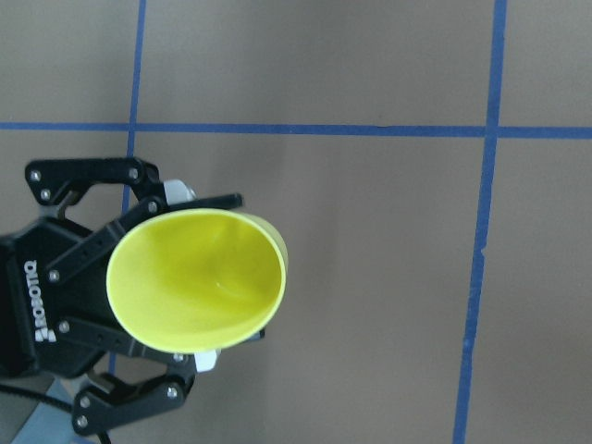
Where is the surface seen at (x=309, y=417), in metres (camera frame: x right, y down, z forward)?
(0.013, 0.195, 0.423)

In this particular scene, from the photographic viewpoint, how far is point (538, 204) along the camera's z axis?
35.3 cm

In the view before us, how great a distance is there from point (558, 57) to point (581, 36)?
0.89 inches

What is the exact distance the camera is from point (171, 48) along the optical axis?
1.608 feet

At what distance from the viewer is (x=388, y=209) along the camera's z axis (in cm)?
39.8

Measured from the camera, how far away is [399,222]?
39.4 centimetres

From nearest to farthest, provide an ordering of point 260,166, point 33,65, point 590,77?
point 590,77
point 260,166
point 33,65

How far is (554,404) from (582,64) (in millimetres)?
278

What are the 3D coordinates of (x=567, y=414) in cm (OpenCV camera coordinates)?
(21.9, 15.7, 34.3)

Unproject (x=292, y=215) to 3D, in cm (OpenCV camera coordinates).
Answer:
(-0.4, -0.5, 43.3)

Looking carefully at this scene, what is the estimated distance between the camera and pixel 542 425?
349 mm

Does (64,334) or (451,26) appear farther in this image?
(451,26)

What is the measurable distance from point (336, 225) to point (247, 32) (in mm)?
228

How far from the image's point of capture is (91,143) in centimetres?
53.2

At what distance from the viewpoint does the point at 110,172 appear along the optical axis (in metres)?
0.21

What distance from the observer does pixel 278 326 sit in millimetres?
436

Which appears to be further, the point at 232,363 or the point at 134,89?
the point at 134,89

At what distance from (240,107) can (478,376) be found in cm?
34.6

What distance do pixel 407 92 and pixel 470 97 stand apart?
55 millimetres

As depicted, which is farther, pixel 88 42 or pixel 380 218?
pixel 88 42

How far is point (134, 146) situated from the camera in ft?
1.67

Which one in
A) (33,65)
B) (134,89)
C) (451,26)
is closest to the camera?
(451,26)

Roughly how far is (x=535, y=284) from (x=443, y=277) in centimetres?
7.2
